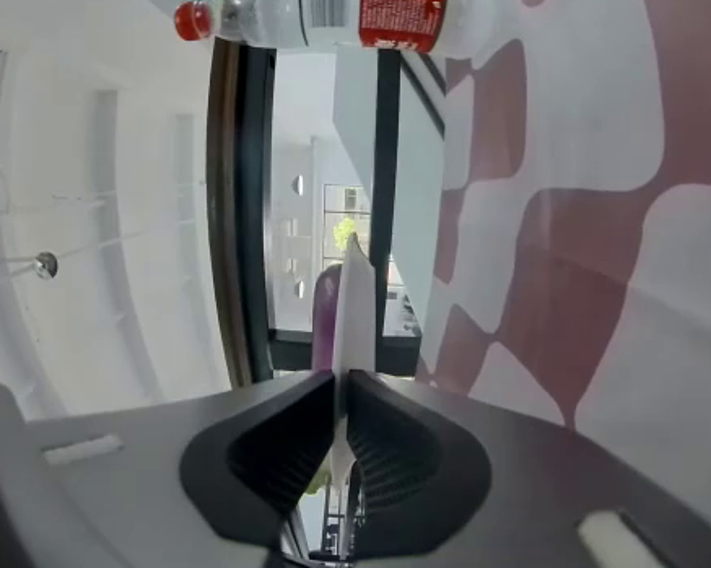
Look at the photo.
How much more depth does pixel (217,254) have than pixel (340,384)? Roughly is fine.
22 cm
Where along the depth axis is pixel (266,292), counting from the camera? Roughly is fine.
36 cm
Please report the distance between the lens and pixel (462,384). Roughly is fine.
19 cm
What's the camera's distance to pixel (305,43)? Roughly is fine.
13 cm
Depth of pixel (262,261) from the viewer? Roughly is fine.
34 cm
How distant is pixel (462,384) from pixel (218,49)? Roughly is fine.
48 cm
